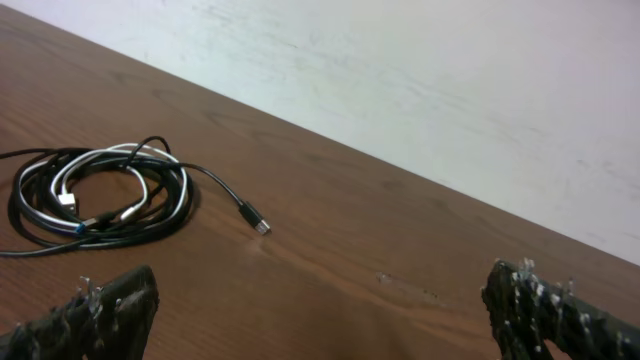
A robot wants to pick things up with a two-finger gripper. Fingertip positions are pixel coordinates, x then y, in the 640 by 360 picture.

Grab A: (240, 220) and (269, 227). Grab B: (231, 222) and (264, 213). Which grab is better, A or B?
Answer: B

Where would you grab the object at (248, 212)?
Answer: [[233, 229], [267, 213]]

